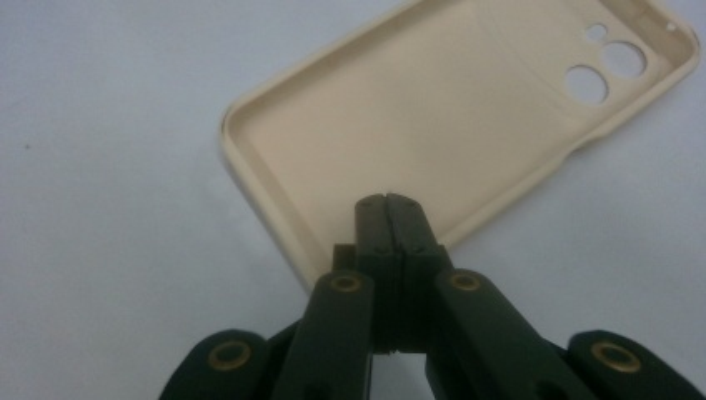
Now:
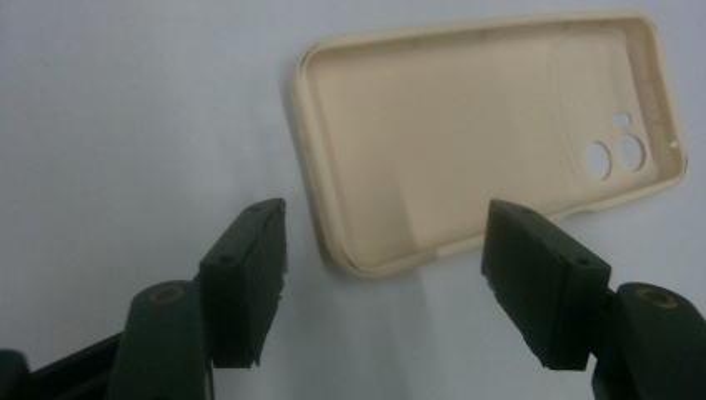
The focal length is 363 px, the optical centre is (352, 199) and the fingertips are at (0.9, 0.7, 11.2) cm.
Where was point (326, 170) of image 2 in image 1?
[277, 216]
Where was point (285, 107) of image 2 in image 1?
[230, 174]
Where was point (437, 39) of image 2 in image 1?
[351, 49]
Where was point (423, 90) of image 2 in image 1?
[357, 100]
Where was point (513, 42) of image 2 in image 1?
[432, 16]
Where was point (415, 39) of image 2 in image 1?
[327, 59]
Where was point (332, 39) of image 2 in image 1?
[244, 95]
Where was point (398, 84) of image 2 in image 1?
[328, 105]
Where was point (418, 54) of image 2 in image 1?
[338, 70]
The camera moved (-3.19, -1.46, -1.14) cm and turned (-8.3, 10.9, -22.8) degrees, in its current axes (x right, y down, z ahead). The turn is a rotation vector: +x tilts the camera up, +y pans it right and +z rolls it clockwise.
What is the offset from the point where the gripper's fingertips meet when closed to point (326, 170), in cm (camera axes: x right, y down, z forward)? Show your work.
Same point in image 1: (277, 216)
Lens distortion: small
Without the rotation = (277, 216) rotated by (8.3, -10.9, 22.8) degrees = (212, 117)
Disparity in x = 212 - 326 = -114 px
Pixels from centre = 212 - 352 = -140 px
Depth = (focal length × move right - pixels from centre × move ahead) / disparity = (363 × (-3.19) - (-140) × (-1.14)) / (-114) = (-1157.97 - 159.6) / (-114) = -1317.57 / (-114) = 11.6 cm
Right of the camera = (x - centre x) × depth / focal length = (326 - 352) × 11.6 / 363 = -0.8 cm
Down from the camera = (y - centre y) × depth / focal length = (170 - 199) × 11.6 / 363 = -0.9 cm
Offset = (right, down, depth) - fingertips = (-0.8, -0.9, 11.6) - (0.9, 0.7, 11.2) = (-1.7, -1.6, 0.4) cm
Between the fingers? maybe
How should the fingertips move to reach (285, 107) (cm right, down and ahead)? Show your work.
Same point in image 1: (230, 174)
Lens distortion: small
Without the rotation = (230, 174) rotated by (8.3, -10.9, 22.8) degrees = (177, 51)
Disparity in x = 177 - 285 = -108 px
Pixels from centre = 177 - 352 = -175 px
Depth = (focal length × move right - pixels from centre × move ahead) / disparity = (363 × (-3.19) - (-175) × (-1.14)) / (-108) = (-1157.97 - 199.5) / (-108) = -1357.47 / (-108) = 12.6 cm
Right of the camera = (x - centre x) × depth / focal length = (285 - 352) × 12.6 / 363 = -2.3 cm
Down from the camera = (y - centre y) × depth / focal length = (107 - 199) × 12.6 / 363 = -3.2 cm
Offset = (right, down, depth) - fingertips = (-2.3, -3.2, 12.6) - (0.9, 0.7, 11.2) = (-3.2, -3.9, 1.4) cm
Between the fingers? no
